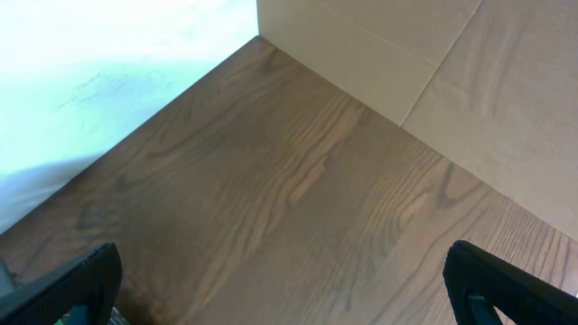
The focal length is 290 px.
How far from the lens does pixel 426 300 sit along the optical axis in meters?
0.48

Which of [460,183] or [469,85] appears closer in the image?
[469,85]

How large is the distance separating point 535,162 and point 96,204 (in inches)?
29.60

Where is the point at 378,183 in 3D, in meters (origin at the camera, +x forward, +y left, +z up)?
(0.563, -0.178, -0.043)

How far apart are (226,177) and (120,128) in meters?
0.23

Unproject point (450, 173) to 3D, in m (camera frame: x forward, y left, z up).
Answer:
(0.572, -0.322, -0.025)

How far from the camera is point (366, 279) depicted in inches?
19.23

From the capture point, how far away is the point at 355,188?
55.9 cm

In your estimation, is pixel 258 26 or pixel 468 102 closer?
pixel 468 102

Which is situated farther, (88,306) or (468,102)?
(468,102)

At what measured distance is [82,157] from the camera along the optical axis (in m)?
0.55

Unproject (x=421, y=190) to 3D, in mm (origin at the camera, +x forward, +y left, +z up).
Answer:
(557, -257, -57)

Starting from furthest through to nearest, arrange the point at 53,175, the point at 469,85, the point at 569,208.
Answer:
the point at 53,175 → the point at 569,208 → the point at 469,85

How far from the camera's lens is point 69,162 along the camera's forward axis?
0.54 metres

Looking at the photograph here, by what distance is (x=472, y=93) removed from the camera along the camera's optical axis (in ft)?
1.45

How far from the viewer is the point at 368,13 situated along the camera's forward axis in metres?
0.47

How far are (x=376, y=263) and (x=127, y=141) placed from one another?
1.759ft

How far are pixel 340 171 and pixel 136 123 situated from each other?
1.412ft

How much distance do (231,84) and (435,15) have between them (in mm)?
426

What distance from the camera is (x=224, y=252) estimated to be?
0.51 meters

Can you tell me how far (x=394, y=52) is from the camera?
488mm

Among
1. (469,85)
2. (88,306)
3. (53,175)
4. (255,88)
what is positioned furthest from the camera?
(255,88)
